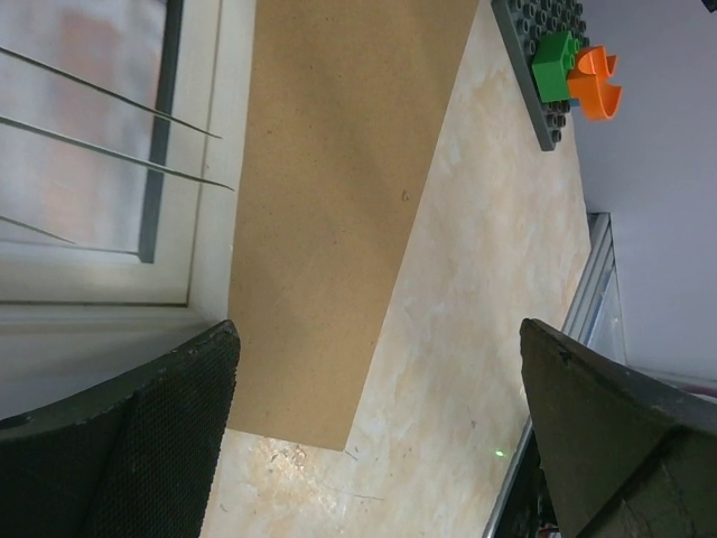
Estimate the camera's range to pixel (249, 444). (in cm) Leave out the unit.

17.2

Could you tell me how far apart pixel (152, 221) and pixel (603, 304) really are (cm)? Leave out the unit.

53.9

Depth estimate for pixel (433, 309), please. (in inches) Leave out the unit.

10.4

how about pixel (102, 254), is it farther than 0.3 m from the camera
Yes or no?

no

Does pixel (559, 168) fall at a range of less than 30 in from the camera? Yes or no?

yes

